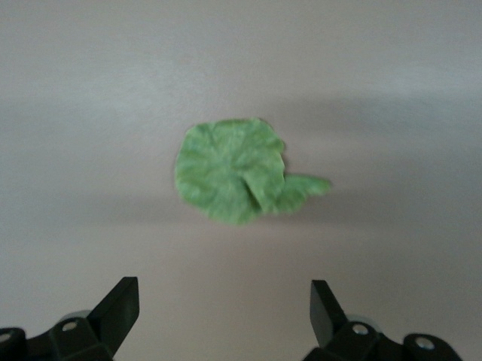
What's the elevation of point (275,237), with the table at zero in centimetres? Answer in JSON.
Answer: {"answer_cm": 0.0}
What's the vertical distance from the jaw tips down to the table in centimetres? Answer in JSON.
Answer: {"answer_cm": 14.4}
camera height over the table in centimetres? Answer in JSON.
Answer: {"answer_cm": 28.8}
